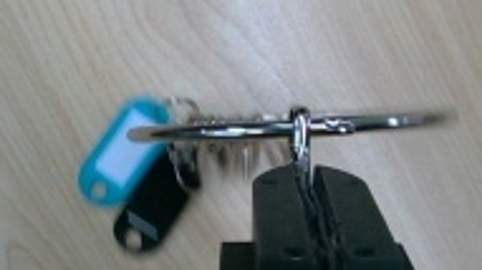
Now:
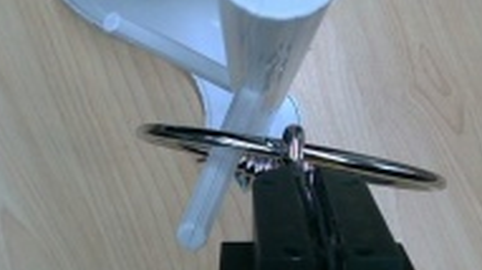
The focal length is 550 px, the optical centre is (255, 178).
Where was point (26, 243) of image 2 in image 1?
out of view
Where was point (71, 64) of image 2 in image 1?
out of view
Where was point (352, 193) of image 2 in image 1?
on the gripper
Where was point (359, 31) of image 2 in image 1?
out of view
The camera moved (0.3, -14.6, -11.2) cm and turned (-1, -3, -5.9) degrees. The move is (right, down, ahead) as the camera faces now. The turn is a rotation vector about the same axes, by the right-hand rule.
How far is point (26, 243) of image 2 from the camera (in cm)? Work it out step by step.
In image 1: out of view, so can't triangulate
Depth by eye ≈ 33.6 cm
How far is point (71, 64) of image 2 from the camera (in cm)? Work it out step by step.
In image 1: out of view, so can't triangulate
Depth by eye ≈ 33.9 cm
